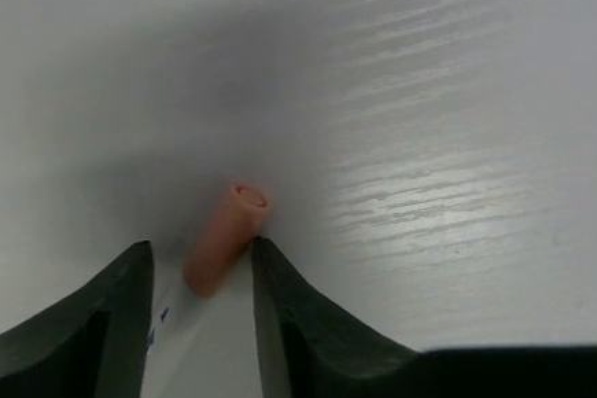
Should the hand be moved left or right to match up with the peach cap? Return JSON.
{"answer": "right"}
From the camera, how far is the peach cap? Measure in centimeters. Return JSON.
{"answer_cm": 14.3}
